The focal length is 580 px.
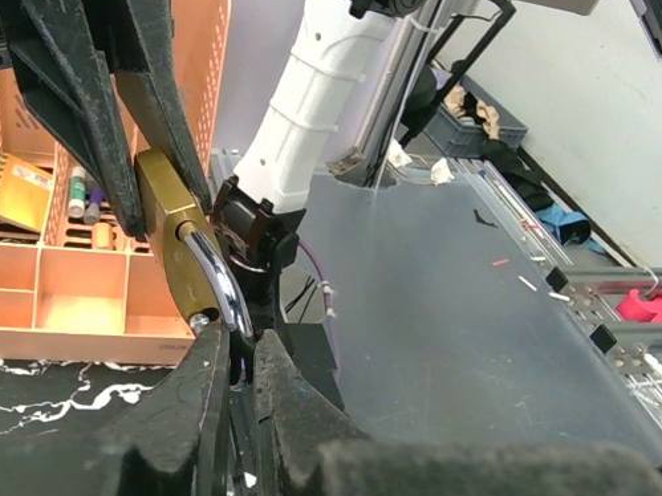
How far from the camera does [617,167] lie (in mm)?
2539

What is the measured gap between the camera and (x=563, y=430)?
659mm

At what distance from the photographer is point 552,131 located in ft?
9.15

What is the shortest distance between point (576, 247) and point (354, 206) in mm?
1988

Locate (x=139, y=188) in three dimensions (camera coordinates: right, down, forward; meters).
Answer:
(-0.061, -0.019, 0.177)

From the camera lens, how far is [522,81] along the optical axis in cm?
291.2

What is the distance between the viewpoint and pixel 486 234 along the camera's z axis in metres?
0.92

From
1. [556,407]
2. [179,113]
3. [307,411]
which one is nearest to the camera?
[307,411]

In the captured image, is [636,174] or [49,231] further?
[636,174]

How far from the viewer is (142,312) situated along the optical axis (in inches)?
22.47

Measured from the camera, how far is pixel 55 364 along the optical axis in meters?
0.51

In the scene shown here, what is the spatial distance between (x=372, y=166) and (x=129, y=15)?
756 millimetres

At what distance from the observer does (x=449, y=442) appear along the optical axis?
1.945 feet

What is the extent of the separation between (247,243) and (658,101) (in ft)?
7.59

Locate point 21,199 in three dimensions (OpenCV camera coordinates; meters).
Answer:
(-0.351, -0.056, 0.612)

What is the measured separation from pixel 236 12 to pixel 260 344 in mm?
689

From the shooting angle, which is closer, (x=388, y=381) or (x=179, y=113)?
(x=179, y=113)

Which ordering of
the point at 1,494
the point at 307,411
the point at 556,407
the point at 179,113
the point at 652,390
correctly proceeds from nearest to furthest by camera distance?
the point at 1,494 < the point at 307,411 < the point at 179,113 < the point at 556,407 < the point at 652,390

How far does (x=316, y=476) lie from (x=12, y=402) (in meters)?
0.53

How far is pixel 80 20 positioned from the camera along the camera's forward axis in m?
0.16

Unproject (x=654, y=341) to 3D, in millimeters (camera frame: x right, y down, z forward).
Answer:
(422, 124, 812)

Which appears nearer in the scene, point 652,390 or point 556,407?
point 556,407

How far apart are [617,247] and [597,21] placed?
93.9 cm
